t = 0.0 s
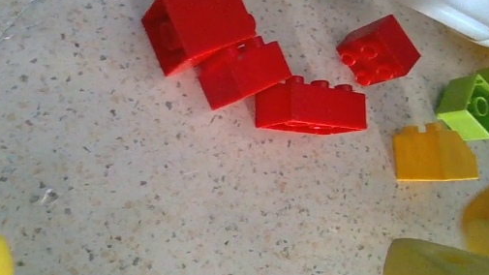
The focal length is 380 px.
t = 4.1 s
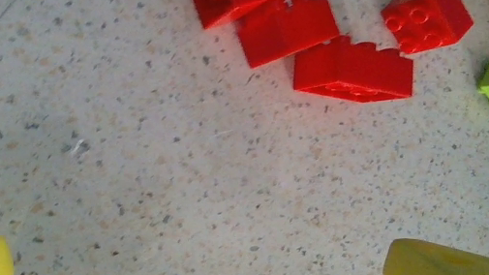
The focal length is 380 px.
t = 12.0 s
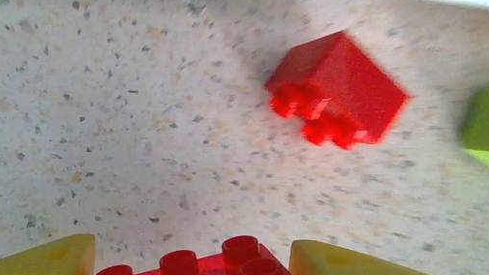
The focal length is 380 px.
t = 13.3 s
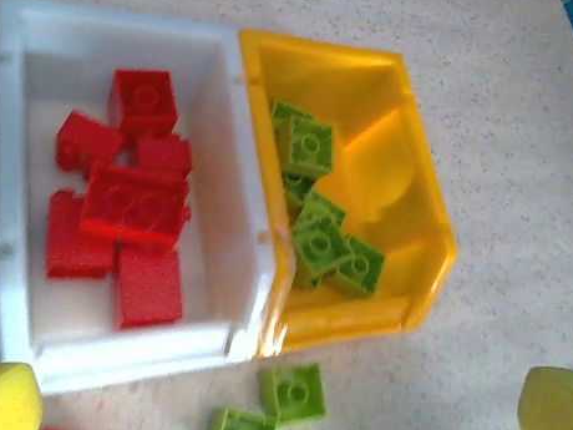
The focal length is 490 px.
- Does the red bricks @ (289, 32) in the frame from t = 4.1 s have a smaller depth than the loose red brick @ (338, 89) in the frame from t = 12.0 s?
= No
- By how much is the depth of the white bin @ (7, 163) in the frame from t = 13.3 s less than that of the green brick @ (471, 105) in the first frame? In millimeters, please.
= 47
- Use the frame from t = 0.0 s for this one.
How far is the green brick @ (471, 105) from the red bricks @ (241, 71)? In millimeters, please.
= 181
